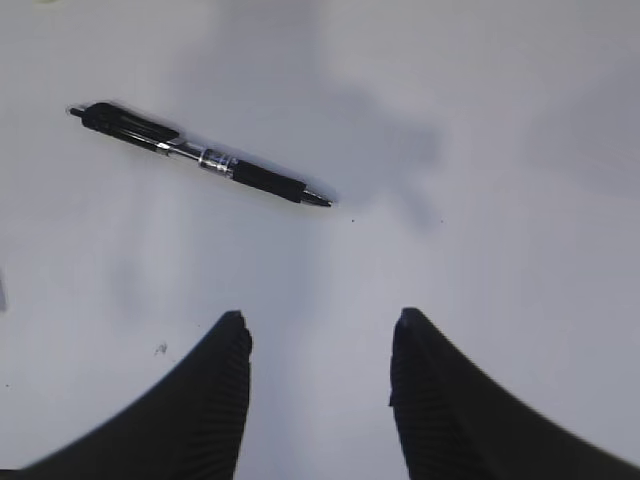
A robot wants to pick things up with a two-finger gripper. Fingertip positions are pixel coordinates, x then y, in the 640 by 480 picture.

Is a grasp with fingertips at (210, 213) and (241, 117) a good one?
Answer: Yes

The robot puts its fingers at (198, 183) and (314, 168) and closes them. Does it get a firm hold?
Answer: No

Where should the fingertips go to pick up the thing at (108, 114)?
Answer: [[191, 186], [211, 126]]

